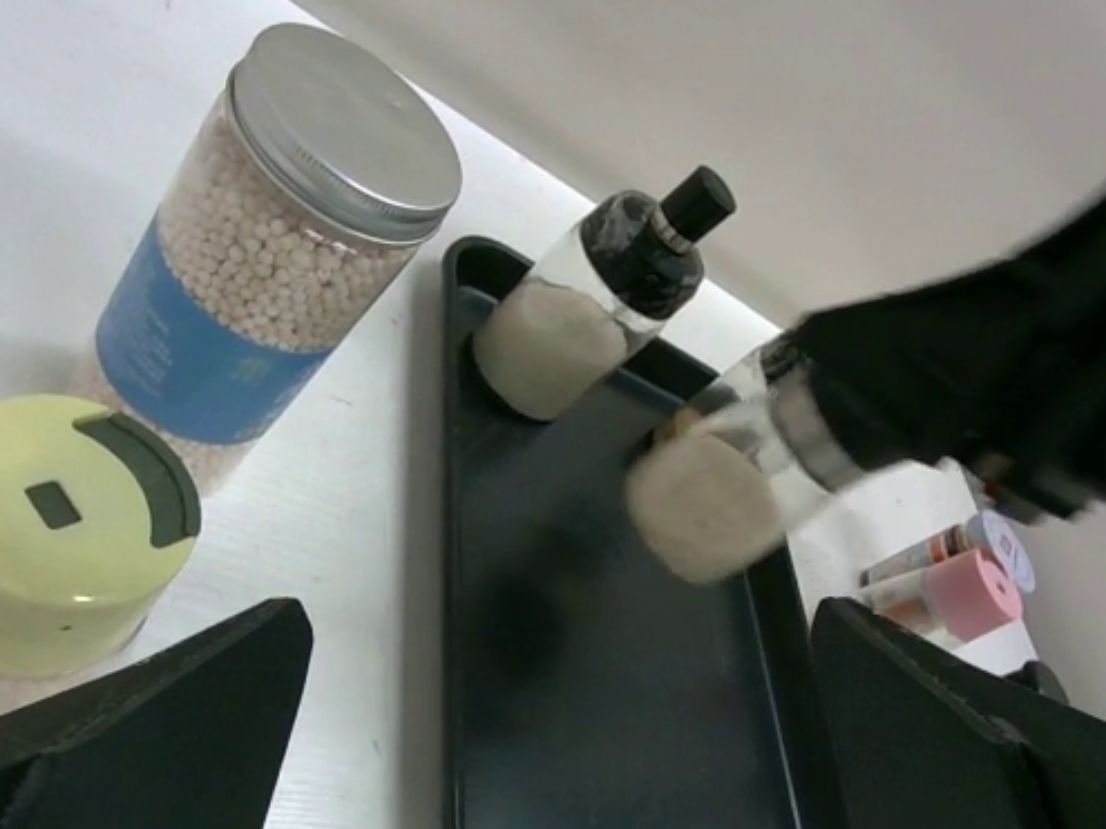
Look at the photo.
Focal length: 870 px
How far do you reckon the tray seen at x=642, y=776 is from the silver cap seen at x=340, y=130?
283 mm

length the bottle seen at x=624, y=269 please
142 mm

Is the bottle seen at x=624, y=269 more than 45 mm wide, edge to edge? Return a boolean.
true

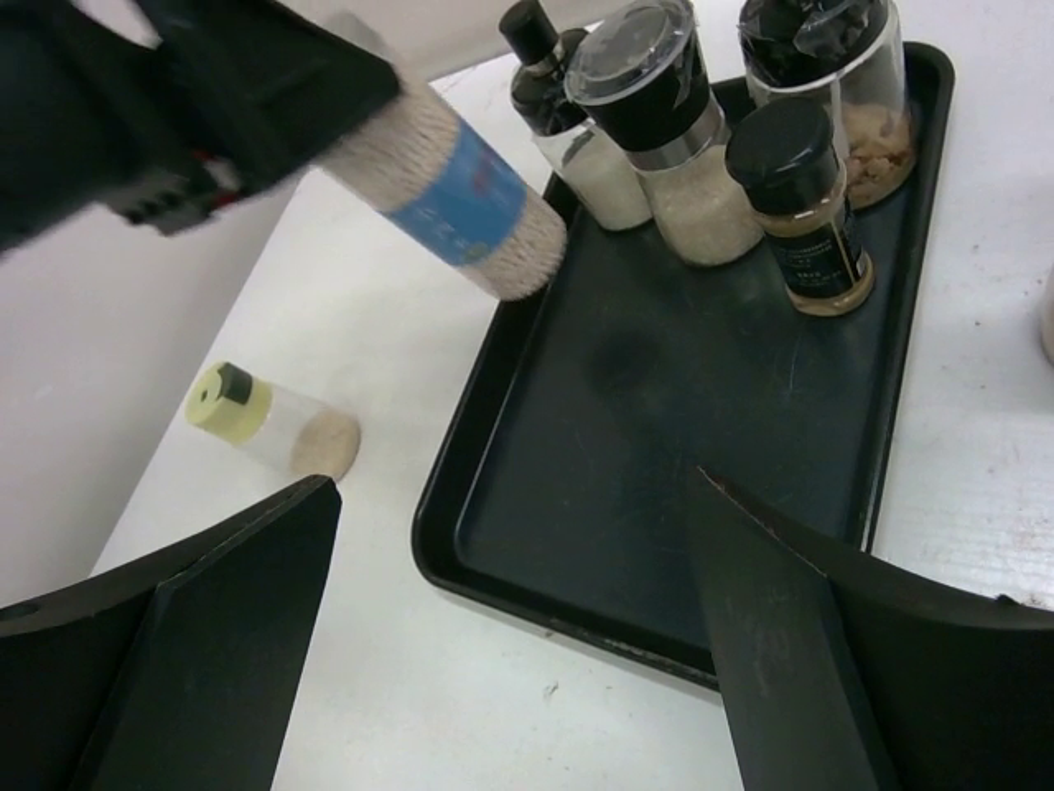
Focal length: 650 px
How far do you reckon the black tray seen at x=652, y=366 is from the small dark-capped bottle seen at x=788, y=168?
143 mm

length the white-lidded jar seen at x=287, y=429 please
118 mm

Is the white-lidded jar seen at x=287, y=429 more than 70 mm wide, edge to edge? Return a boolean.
false

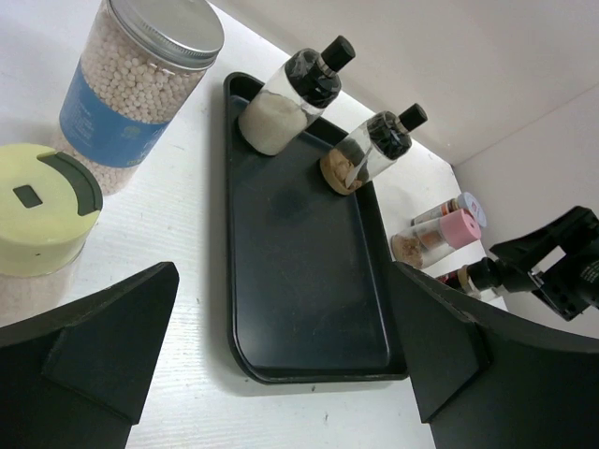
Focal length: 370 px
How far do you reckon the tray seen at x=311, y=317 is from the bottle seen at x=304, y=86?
225 mm

